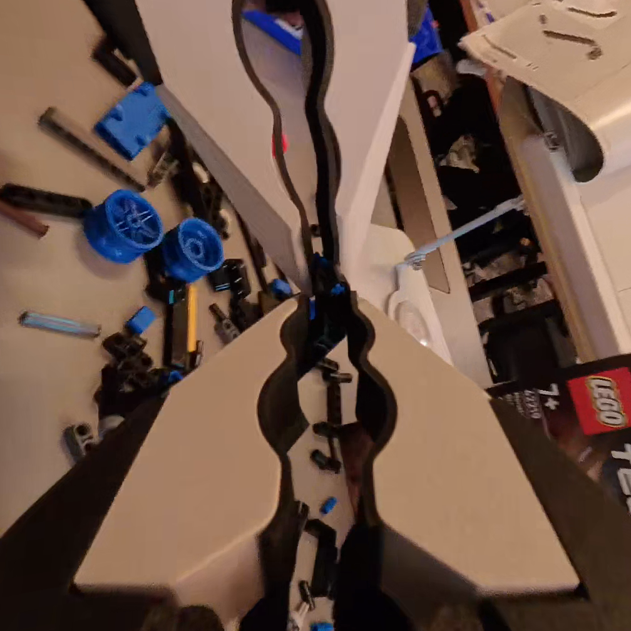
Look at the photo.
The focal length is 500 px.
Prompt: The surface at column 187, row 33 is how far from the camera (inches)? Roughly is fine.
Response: About 5in from the camera.

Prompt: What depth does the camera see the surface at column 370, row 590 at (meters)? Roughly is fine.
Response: 0.28m.

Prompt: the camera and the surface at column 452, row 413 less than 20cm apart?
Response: Yes

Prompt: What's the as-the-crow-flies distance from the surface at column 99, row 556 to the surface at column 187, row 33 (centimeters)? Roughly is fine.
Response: I'd say 11cm.

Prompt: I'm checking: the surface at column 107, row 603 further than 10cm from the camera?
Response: No

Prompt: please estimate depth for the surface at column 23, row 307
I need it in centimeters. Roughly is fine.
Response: Roughly 21cm.

